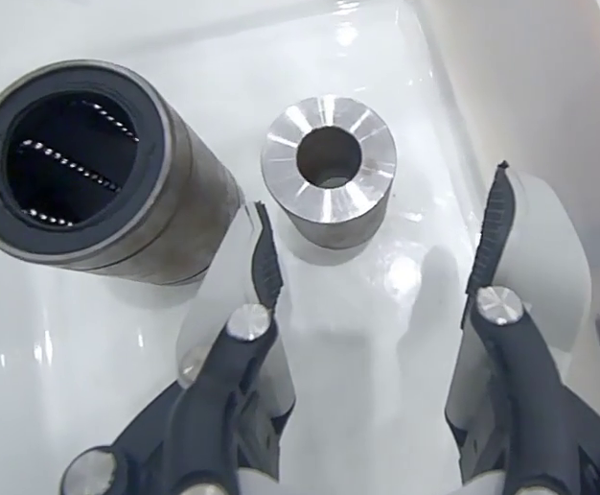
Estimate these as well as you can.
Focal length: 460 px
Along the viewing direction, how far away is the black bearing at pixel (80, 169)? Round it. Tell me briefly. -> From the lens, the black bearing at pixel (80, 169) is about 6 in away.
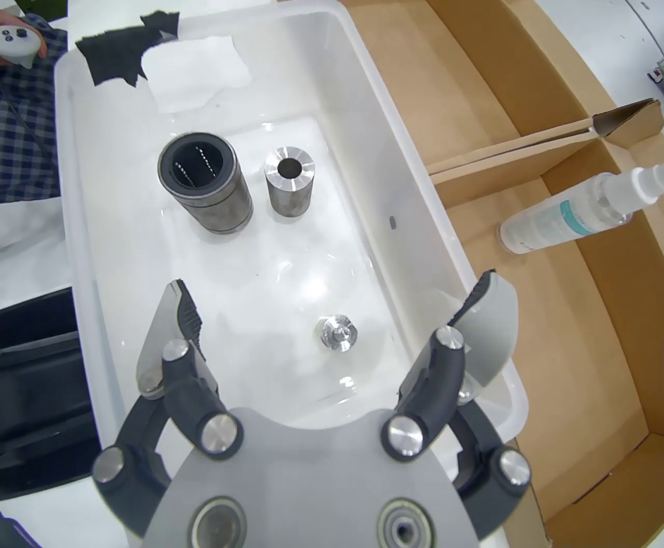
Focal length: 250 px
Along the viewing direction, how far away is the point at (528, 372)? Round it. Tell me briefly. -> From the lens, the point at (528, 372) is about 9 in away.
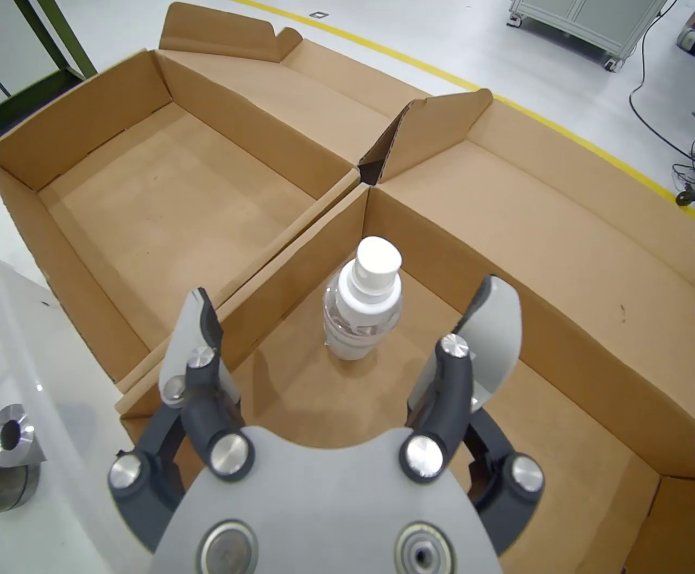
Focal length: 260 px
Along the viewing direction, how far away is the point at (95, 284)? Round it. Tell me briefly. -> From the lens, the point at (95, 284) is about 9 in away.
